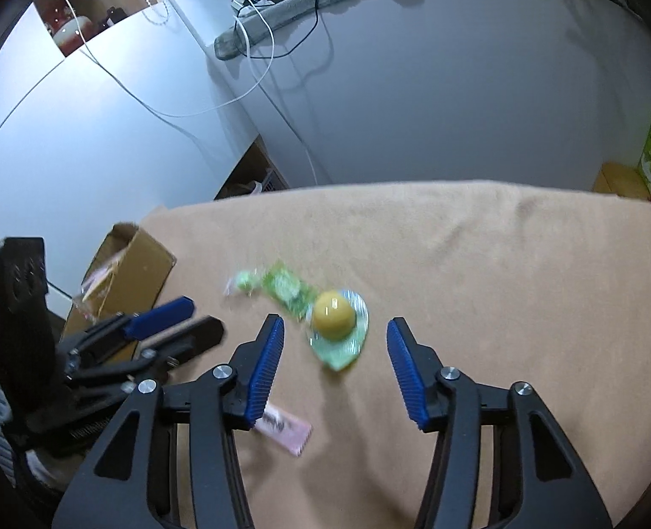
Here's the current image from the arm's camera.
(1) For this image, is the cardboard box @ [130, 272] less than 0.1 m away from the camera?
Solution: No
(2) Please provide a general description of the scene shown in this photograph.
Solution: A surface covered in tan fabric holds a few small items, including a rounded yellowish object, shiny green wrappers and a small pink packet. Black gripper fingers with blue ridged pads extend in from the lower edge, and another dark mechanical gripper is visible at the left. Behind the covered surface are pale panels, loose cables and a cardboard box.
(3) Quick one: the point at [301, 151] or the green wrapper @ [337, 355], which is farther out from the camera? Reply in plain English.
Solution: That's the point at [301, 151].
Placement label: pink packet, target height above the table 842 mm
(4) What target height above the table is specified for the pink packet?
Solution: 842 mm
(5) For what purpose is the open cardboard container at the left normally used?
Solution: Storing or transporting items
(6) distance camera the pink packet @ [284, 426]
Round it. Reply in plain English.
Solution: The camera is 0.14 m from the pink packet @ [284, 426].
